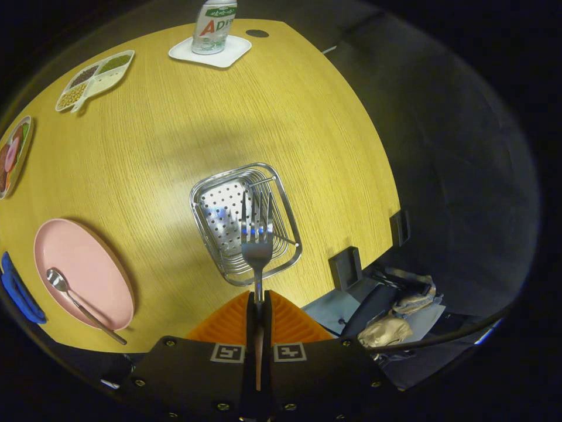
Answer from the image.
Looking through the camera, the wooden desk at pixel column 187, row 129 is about 0.216 m away.
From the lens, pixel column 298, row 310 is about 0.106 m away.
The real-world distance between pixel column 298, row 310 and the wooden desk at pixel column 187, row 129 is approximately 0.273 m.
